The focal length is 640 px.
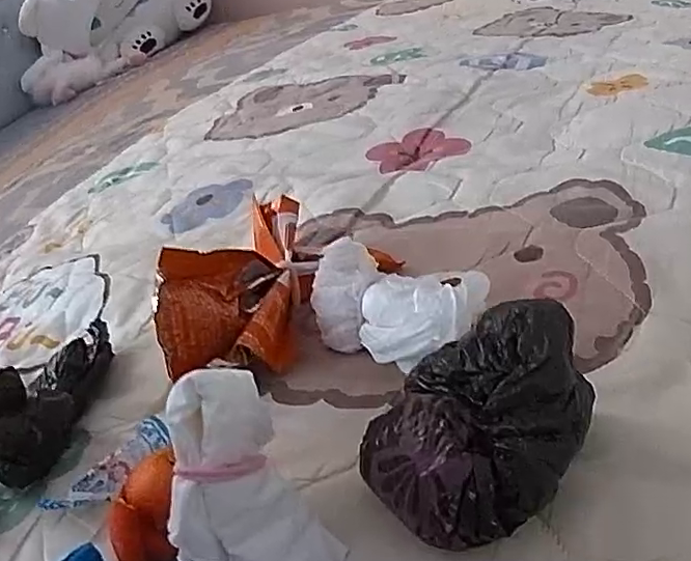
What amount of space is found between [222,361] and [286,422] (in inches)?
1.62

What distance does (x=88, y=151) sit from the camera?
1.064 m

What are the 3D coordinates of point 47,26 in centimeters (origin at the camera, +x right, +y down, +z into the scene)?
(-99.5, -86.7, 180.7)

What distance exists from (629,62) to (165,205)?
0.485 m

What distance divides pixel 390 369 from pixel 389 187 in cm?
20.2

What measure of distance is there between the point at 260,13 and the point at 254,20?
0.127 meters

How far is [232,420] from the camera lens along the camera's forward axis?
194 mm

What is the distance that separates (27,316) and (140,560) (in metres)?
0.325

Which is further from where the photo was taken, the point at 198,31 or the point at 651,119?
the point at 198,31

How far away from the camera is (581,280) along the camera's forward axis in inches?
11.51

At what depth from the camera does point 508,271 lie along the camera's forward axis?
1.036ft

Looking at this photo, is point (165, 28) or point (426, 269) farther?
point (165, 28)

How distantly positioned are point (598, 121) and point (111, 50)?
1868 mm

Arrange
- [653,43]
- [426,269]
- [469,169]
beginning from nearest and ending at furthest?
[426,269] < [469,169] < [653,43]

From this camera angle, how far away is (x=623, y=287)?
0.282 metres

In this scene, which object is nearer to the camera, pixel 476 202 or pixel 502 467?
pixel 502 467

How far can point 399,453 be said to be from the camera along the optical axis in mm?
190

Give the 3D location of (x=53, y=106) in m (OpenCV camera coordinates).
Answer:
(-0.941, -0.592, 1.840)

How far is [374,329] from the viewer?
27.6 centimetres

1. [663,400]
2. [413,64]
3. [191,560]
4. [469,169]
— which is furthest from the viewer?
[413,64]

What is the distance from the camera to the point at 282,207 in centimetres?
35.0

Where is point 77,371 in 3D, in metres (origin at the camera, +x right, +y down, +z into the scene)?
(-0.151, 0.042, 0.332)

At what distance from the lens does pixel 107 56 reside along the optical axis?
191.3cm
